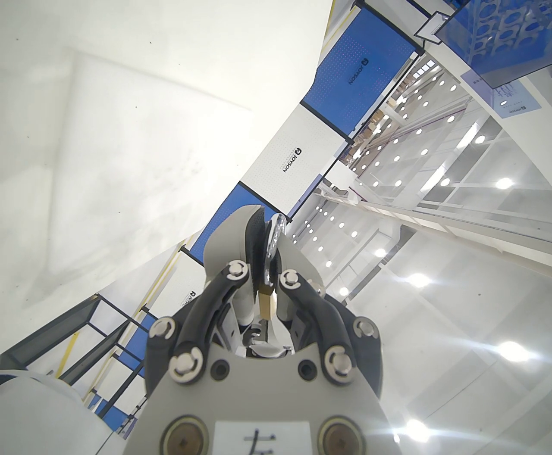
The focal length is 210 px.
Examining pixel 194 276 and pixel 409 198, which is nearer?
pixel 194 276

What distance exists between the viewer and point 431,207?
25.531ft

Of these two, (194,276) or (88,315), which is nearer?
(88,315)

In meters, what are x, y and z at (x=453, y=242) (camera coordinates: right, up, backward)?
(6.469, -0.519, -6.927)

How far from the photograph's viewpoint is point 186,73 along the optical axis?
170mm

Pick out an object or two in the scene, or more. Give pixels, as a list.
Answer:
- lock (268,304)

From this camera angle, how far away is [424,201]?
8.082 metres

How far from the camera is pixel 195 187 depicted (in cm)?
37.2

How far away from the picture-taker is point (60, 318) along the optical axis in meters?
1.516

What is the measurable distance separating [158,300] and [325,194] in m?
9.700

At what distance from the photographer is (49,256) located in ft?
0.578

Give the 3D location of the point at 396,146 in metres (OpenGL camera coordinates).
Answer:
(6.448, 4.077, -10.142)

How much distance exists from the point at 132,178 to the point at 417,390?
918.8 cm

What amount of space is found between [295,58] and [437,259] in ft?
30.497

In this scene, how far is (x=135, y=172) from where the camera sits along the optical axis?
0.202 m

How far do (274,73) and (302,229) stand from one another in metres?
12.101

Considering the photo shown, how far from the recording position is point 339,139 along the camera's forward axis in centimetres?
276.8

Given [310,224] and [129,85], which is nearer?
[129,85]
